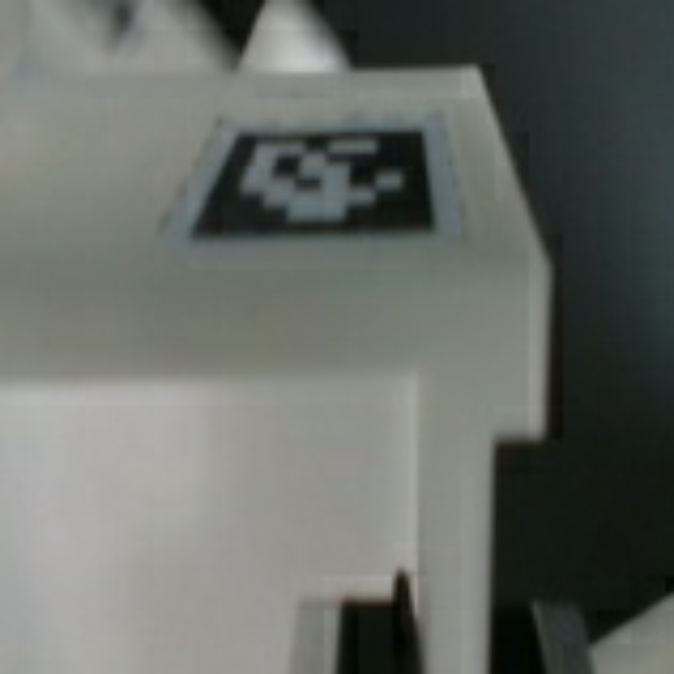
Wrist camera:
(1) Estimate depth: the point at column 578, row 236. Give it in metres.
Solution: 0.174 m
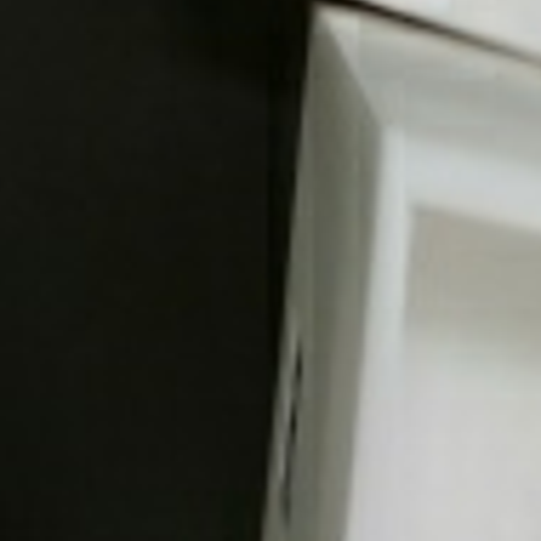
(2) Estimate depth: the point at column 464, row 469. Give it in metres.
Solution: 0.134 m
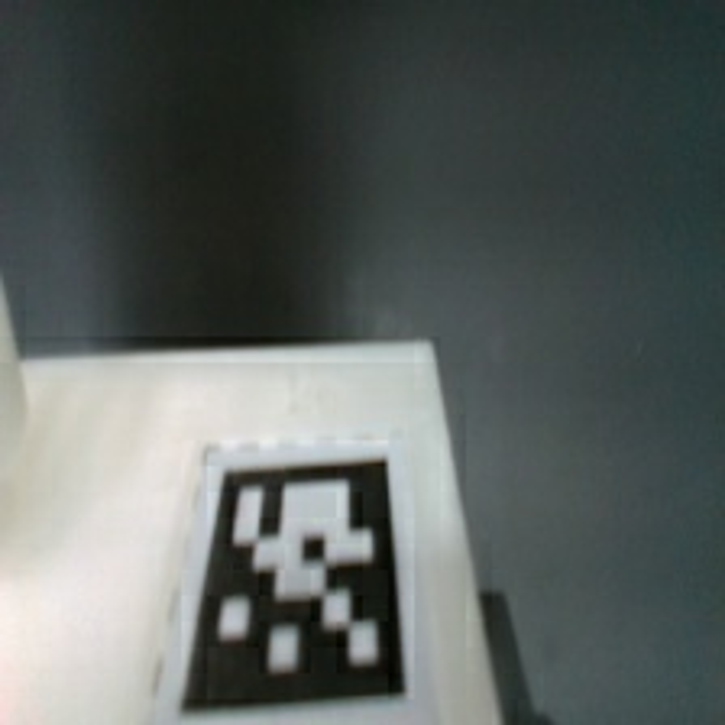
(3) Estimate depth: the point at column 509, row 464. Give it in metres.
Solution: 0.165 m
